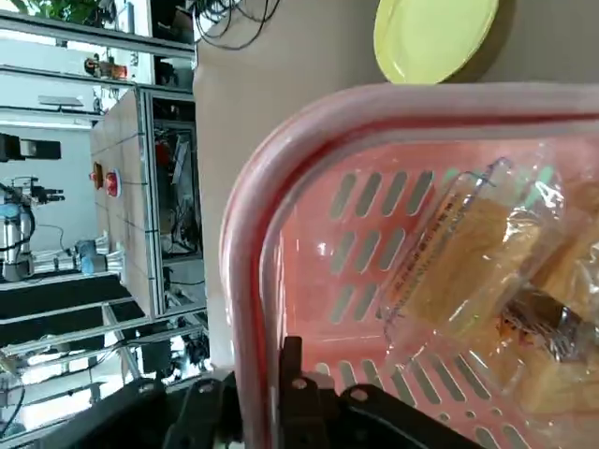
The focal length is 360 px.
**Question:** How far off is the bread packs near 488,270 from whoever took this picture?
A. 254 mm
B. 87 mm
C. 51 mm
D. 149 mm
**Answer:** A

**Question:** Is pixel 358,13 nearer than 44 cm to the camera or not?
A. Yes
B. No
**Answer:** B

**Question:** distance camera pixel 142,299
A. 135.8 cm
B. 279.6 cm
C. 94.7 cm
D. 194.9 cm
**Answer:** D

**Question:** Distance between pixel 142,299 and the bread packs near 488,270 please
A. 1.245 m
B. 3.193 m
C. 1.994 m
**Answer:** C

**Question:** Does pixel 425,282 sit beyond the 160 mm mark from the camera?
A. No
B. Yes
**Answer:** B

